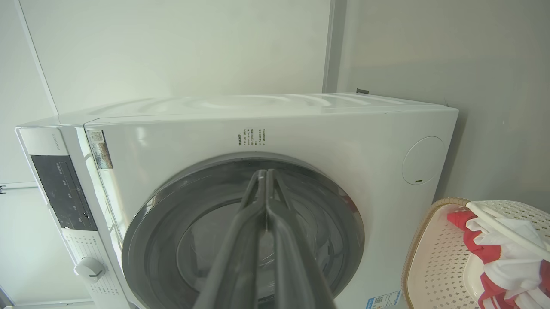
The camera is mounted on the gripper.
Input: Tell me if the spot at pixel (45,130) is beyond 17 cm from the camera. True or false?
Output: true
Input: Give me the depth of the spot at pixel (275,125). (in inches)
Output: It's 15.3 in away.
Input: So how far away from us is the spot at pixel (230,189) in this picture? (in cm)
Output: Close to 39.1 cm.
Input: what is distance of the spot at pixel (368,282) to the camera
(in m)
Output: That's 0.608 m.
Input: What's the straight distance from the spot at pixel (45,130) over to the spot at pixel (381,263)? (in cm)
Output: I'd say 82.0 cm.
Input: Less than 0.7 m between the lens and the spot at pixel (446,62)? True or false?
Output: true
